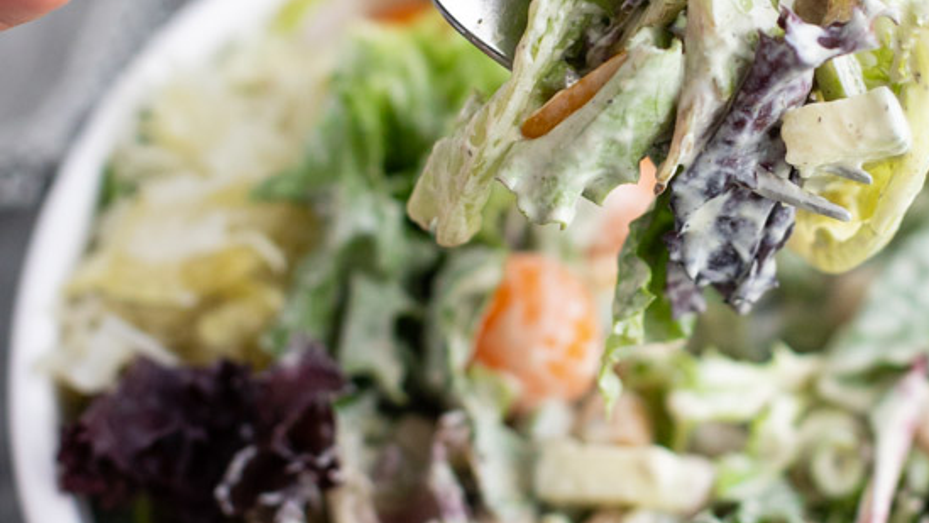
Looking at this photo, what's the depth of the purple lettuce leaf @ (743, 171) in centimeters? Digits only.
Answer: 36.5
Range to the lettuce on fork in centimeters? Digits only.
Answer: 35.8
Point (307, 268) vs point (549, 44), which is nearer the lens?
Answer: point (549, 44)
Tell me the distance from the viewpoint to the salad in bowl. I need it in centimeters. Digits only.
Answer: 47.6
What's the depth to point (877, 432) in centimeters? Digits only.
Answer: 46.7
What's the distance between the lettuce on fork @ (706, 61) and the purple lettuce leaf @ (743, 171) in centimeters? Digits only.
Answer: 1.8
what is distance of point (735, 464) to the camera
I need it in centimeters. Digits only.
Answer: 46.6
